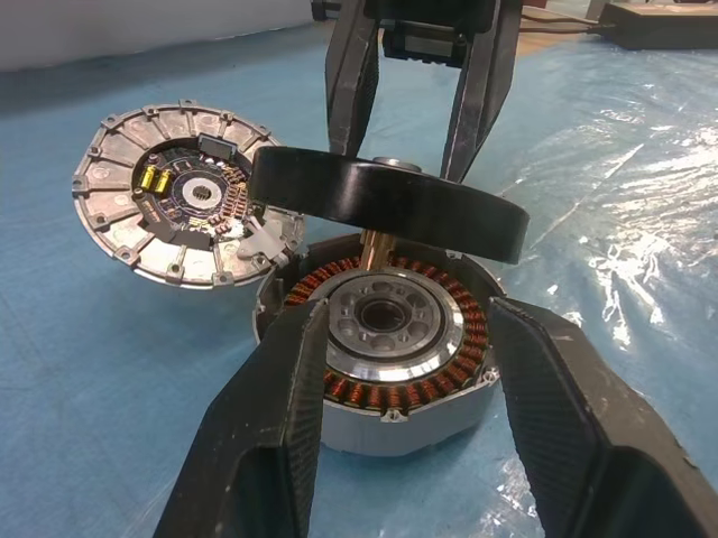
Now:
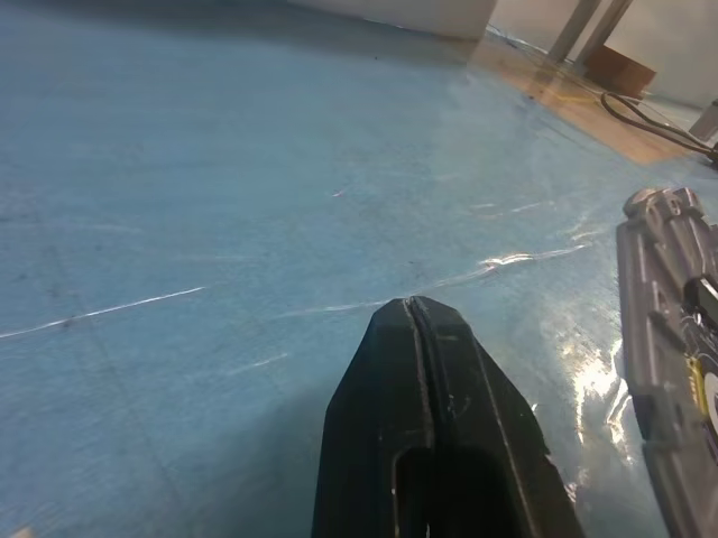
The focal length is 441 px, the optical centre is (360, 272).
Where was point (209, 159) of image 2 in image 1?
hidden
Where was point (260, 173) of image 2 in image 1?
hidden
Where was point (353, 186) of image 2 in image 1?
hidden
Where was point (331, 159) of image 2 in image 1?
hidden
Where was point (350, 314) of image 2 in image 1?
hidden
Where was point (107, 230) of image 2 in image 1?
[7, 225]
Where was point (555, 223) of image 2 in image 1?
hidden
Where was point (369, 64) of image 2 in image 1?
[234, 72]
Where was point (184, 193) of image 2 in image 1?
[56, 197]
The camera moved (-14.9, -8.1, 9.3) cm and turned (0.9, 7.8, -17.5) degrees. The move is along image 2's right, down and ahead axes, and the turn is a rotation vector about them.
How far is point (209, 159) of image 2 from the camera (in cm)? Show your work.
Match in image 1: hidden, so can't triangulate
Depth by eye ≈ 19.3 cm
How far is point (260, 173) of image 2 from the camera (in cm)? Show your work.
Match in image 1: hidden, so can't triangulate
Depth by eye ≈ 19.8 cm
